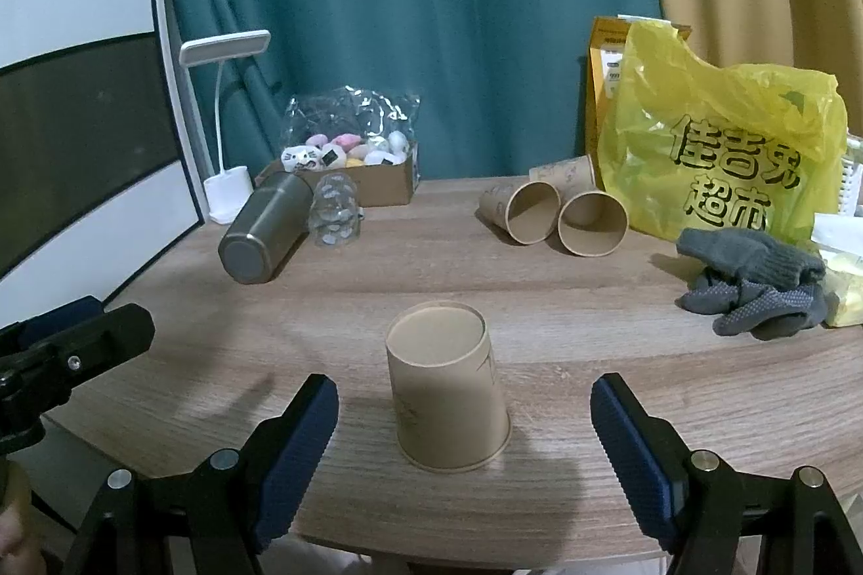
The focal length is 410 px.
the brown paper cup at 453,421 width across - 2.1in
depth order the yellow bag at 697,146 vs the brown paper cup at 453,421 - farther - The yellow bag
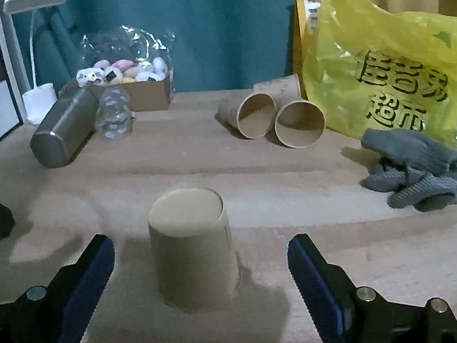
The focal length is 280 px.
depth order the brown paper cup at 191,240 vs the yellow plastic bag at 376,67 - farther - The yellow plastic bag
